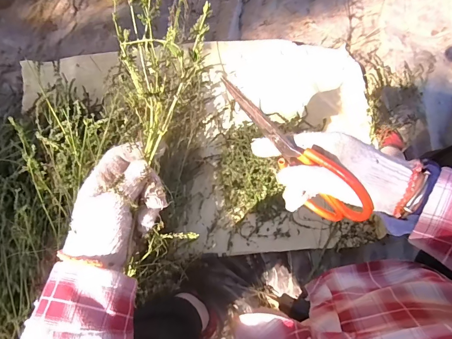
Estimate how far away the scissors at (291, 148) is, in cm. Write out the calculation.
Edges: (225, 87), (369, 196)
Real span parallel to the image plane ≈ 18.7 cm
Apparent span = √((369 - 225)² + (196 - 87)²) = 181 px
Focal length ≈ 310 px
Depth = focal length × real span / apparent span = 310 × 18.7 / 181 = 32.0 cm
